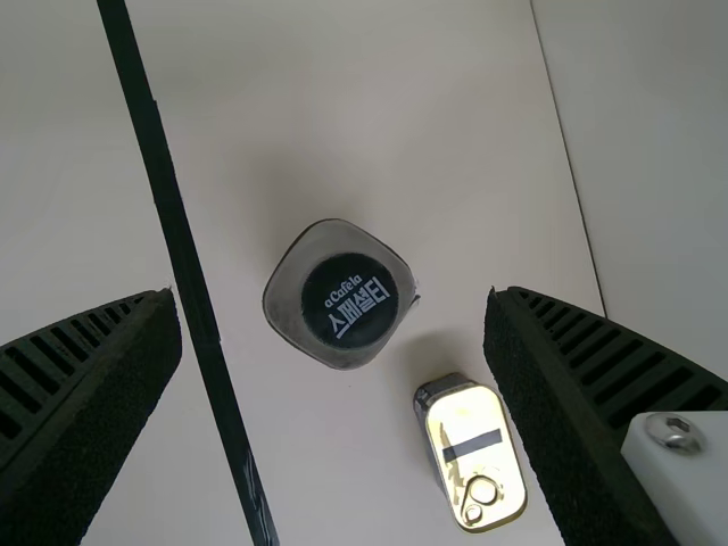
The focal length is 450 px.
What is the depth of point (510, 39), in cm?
35.5
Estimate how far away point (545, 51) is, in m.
0.357
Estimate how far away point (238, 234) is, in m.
0.327
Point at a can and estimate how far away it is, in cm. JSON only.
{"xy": [461, 415], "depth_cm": 30.5}
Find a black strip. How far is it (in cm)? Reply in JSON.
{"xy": [489, 438], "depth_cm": 30.8}
